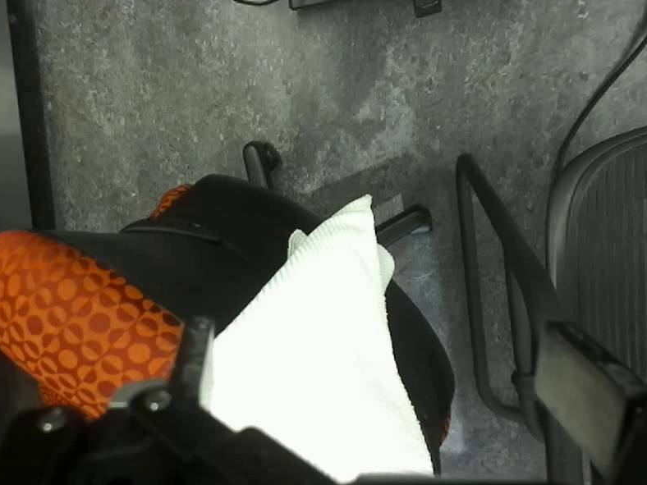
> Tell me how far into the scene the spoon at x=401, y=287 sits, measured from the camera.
not in view
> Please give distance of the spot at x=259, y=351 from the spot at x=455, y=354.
40.2 in
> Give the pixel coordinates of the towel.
x=313, y=369
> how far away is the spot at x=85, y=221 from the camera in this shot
53.5 in
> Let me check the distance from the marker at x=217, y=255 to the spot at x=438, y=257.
not in view
